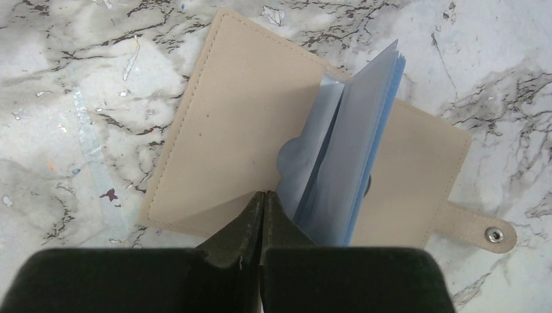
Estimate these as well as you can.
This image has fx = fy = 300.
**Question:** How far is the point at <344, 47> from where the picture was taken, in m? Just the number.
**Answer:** 0.16

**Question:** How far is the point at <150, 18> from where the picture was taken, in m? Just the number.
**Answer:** 0.13

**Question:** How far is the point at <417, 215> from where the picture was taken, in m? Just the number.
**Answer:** 0.18

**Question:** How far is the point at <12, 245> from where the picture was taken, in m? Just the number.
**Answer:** 0.13

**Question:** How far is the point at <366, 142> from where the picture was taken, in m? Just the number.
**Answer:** 0.10

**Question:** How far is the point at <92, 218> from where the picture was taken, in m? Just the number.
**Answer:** 0.13

